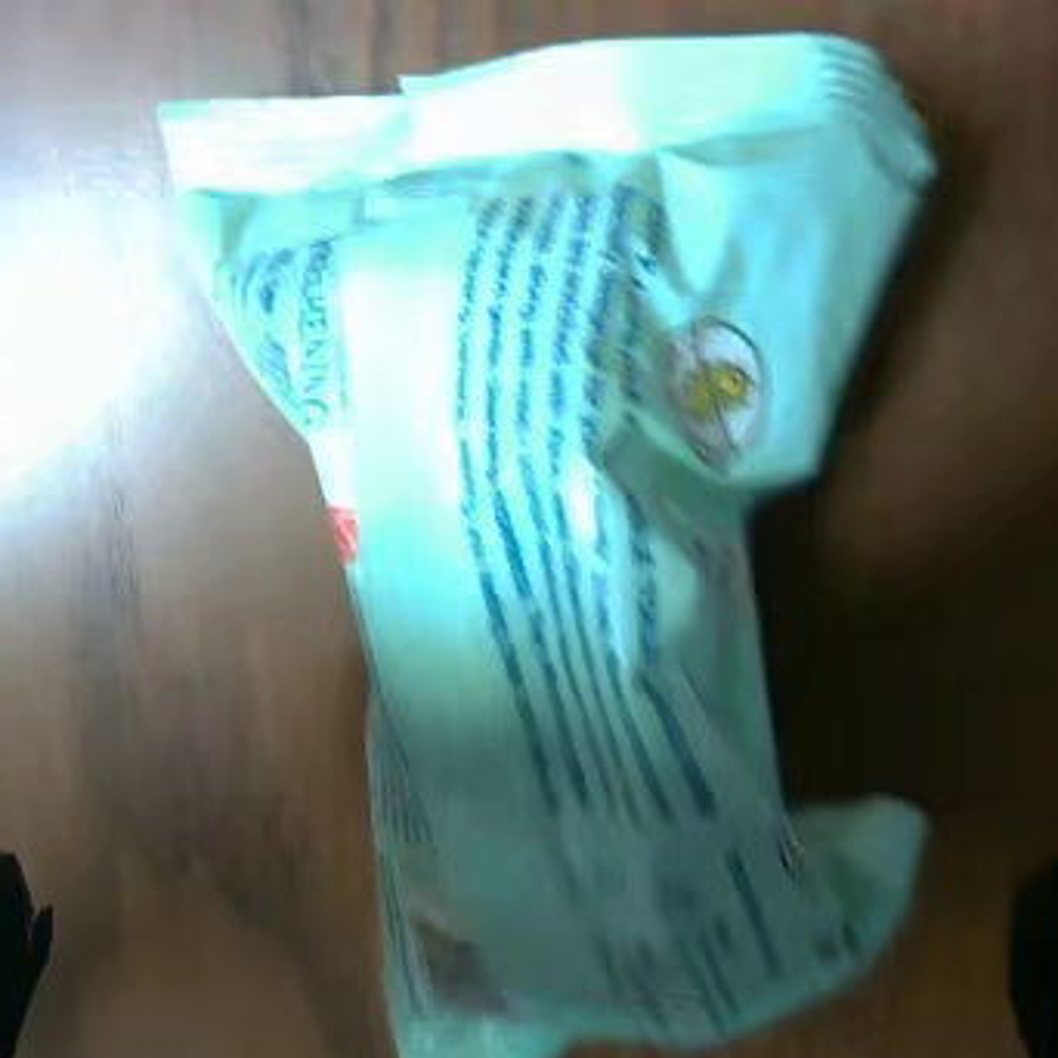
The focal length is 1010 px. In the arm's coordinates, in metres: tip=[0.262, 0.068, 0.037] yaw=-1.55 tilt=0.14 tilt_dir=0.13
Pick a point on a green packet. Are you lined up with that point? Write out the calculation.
Green packet: at (546, 258)
Where the gripper would land: (504, 886)
Error right in the picture: about 0.002 m
Error up in the picture: about 0.060 m
Picture right, in the arm's axes = (cos(yaw), sin(yaw)) = (cos(-1.55), sin(-1.55)) = (0.021, -1.000)
Picture up, in the arm's axes = (-sin(yaw), cos(yaw)) = (1.000, 0.021)
Move = error right * picture right + error up * picture up = 0.002 * (0.021, -1.000) + 0.060 * (1.000, 0.021) = (0.060, -0.001) m
Goal = tip + move = (0.262, 0.068) + (0.060, -0.001) = (0.322, 0.067) m
Distance to move = sqrt(0.060^2 + (-0.001)^2) = 0.060 m
Lined up (within 0.02 m)? 0.060 >= 0.02, so no
